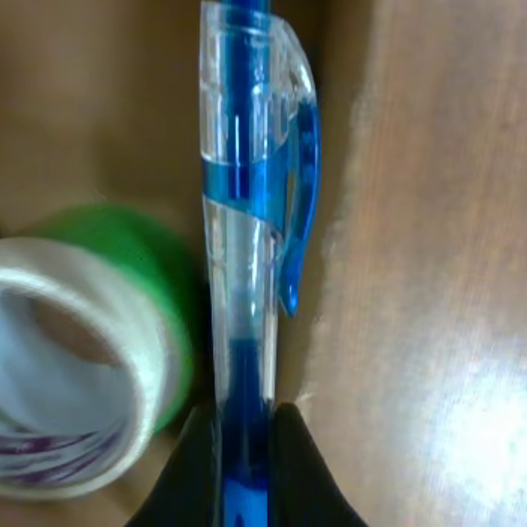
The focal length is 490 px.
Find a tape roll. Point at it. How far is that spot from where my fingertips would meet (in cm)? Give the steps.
Where the fingertips would meet: at (248, 430), depth: about 9.5 cm
Tape roll: at (30, 419), depth: about 19.1 cm
Ahead = object depth - fingertip depth = 19.1 - 9.5 = 9.6 cm
Right of the fingertips: about -8.7 cm
Down from the fingertips: about 3.0 cm
Distance = sqrt(ahead^2 + right^2 + down^2) = sqrt(9.6^2 + (-8.7)^2 + 3.0^2) = 13.3 cm
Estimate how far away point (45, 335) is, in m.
0.226
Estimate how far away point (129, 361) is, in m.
0.144
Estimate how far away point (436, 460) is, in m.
0.257
